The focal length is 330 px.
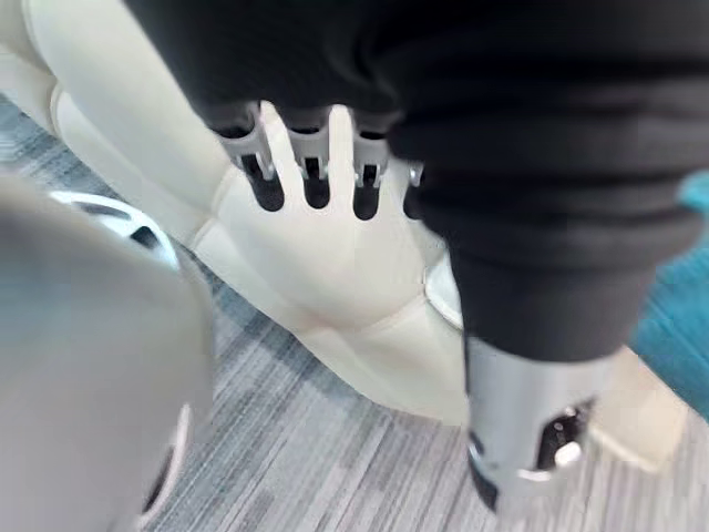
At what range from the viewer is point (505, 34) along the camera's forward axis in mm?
43

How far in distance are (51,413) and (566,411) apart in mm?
150

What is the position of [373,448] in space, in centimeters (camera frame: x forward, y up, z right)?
(66.7, -34.1, 2.2)

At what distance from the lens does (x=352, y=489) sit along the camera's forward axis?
0.63 m

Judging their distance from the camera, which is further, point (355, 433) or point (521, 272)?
point (355, 433)

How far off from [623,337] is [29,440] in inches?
6.38

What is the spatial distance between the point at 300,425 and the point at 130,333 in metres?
0.53

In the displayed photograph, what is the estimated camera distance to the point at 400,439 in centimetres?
70.2

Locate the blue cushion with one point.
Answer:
[689,321]

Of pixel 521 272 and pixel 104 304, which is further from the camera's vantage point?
pixel 104 304

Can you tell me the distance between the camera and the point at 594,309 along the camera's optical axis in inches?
2.39

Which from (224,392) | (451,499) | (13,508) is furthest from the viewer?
(451,499)

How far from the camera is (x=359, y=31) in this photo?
0.176ft

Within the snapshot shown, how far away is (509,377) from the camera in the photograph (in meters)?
0.08

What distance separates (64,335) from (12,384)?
0.75 inches

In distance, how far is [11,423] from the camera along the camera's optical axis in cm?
9.7

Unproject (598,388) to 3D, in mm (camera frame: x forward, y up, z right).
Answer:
(75, -25, 53)

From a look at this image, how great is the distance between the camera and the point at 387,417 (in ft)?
2.27
